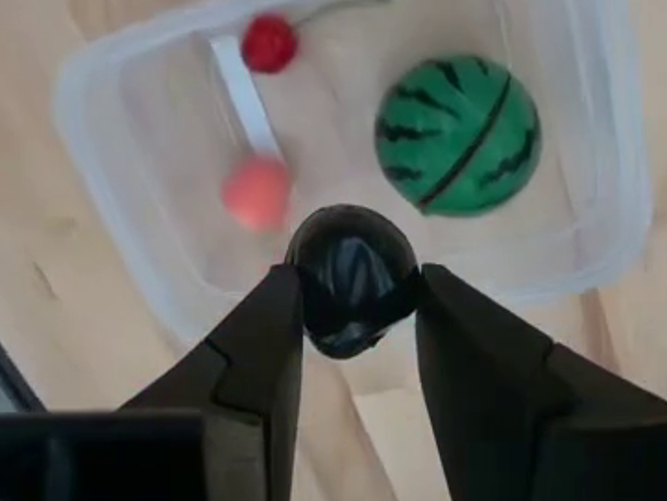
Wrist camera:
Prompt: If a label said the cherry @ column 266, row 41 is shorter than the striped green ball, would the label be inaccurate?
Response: No.

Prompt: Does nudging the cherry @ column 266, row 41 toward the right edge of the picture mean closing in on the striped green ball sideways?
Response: Yes.

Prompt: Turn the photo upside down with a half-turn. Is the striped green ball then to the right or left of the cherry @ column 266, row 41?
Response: Left.

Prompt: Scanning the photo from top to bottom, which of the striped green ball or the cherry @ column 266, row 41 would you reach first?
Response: The cherry.

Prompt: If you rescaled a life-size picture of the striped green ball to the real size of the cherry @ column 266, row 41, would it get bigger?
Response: No.

